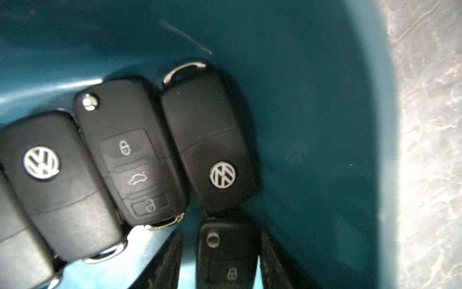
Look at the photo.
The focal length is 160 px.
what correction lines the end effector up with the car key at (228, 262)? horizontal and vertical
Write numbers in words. Right three millimetres, down two millimetres.
